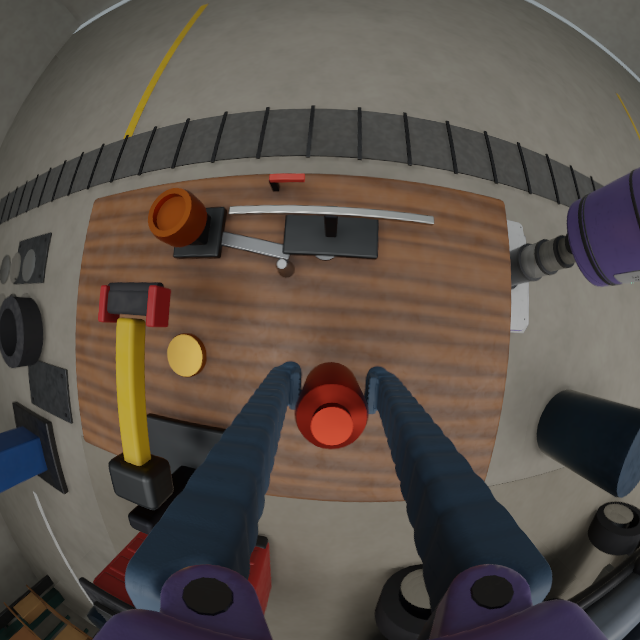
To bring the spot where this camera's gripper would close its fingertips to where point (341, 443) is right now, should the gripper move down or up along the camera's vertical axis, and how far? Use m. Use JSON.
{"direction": "down", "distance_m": 0.044}

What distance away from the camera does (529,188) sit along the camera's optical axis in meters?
1.32

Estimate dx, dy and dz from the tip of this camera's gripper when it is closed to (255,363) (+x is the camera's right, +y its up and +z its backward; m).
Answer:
(-0.152, -0.020, -0.279)

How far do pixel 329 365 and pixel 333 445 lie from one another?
0.11 m

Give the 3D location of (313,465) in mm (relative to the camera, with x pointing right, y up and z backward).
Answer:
(-15, -328, -564)

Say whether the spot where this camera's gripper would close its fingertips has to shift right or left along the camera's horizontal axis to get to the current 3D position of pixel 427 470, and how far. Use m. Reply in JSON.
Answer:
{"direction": "right", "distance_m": 0.027}

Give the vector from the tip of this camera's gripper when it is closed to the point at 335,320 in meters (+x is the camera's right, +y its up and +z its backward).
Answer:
(0.017, 0.071, -0.274)

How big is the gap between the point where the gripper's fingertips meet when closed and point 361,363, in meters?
0.28

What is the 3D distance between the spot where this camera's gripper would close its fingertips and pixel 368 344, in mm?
284

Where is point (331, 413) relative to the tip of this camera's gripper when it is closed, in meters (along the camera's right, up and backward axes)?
(-0.005, -0.006, 0.070)

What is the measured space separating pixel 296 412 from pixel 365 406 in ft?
0.21

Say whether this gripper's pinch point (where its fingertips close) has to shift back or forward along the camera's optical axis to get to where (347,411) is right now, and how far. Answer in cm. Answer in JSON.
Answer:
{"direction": "back", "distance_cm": 6.4}

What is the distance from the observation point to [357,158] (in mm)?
1396

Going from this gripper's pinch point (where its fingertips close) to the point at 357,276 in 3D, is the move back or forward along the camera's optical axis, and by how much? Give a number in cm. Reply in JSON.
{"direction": "forward", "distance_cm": 27.3}

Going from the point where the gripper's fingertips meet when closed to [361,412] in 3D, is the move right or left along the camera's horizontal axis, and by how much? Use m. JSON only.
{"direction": "right", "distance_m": 0.024}

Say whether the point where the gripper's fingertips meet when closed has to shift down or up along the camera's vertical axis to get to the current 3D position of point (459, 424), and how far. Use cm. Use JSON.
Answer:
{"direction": "down", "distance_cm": 16.9}

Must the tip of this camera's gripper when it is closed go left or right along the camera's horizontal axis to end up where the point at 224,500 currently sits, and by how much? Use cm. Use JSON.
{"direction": "left", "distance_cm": 4.3}

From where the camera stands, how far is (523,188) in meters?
1.34

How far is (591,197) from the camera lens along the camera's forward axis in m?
0.45

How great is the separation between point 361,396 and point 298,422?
2.51 inches
